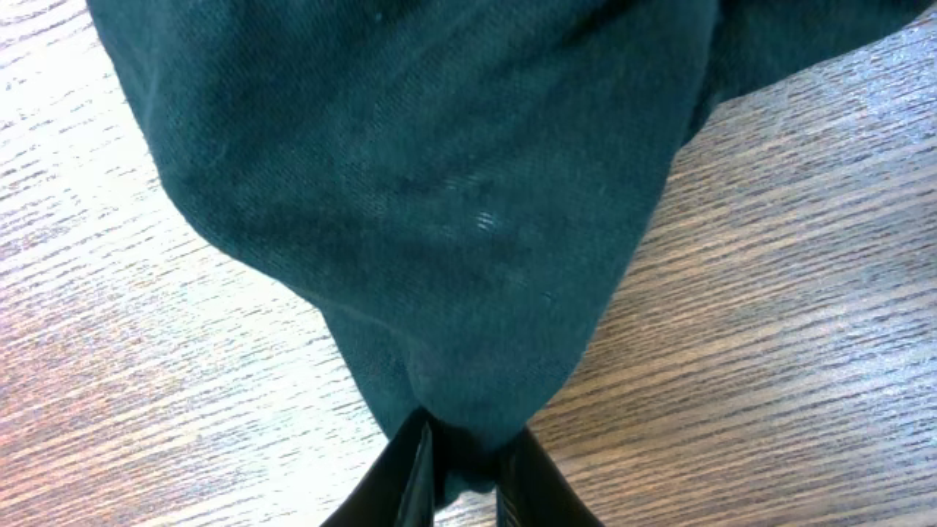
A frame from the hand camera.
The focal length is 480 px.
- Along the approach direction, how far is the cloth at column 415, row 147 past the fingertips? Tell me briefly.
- Close to 6 mm.
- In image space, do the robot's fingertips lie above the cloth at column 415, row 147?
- No.
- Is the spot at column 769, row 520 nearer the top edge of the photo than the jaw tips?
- No.
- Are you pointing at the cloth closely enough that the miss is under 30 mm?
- No.
